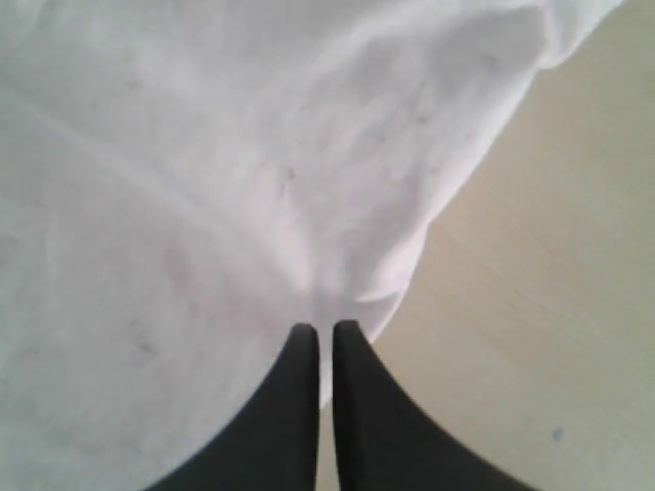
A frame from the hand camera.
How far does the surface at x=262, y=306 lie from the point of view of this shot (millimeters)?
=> About 185 millimeters.
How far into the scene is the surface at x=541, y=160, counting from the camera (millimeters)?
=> It's roughly 185 millimeters from the lens.
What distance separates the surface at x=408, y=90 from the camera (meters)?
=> It's roughly 0.179 meters from the lens.
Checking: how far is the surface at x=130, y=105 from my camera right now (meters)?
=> About 0.174 meters.
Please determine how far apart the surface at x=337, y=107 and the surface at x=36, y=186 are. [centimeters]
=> Close to 10.7 centimeters.
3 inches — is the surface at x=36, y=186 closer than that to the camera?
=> nope
